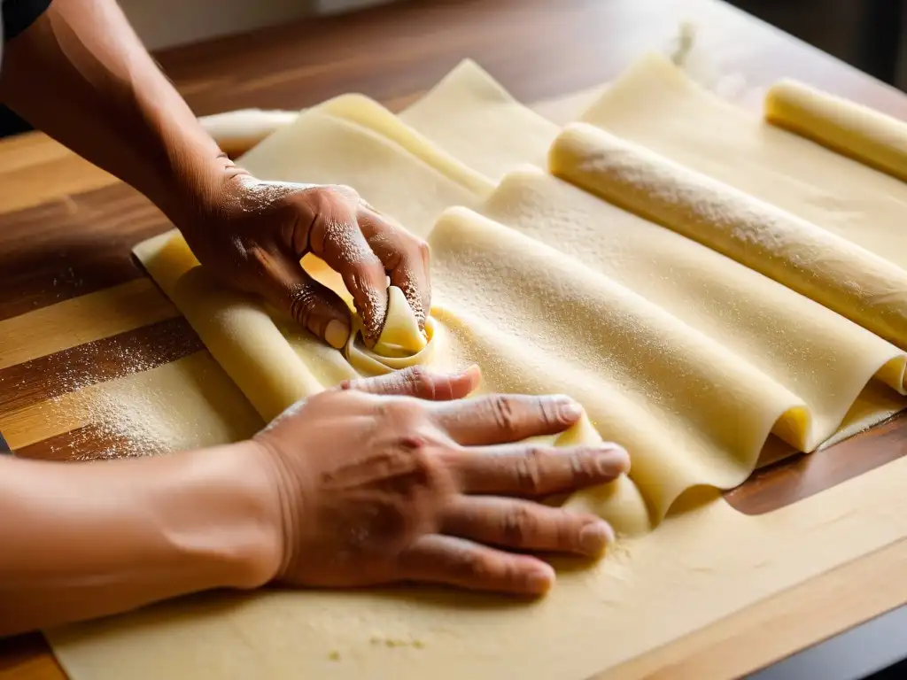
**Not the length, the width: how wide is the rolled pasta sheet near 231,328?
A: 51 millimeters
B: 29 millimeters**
A

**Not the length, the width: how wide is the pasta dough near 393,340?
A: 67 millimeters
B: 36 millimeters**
A

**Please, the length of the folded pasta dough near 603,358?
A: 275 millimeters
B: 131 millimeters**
A

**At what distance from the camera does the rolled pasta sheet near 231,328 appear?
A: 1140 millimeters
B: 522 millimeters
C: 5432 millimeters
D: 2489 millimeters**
A

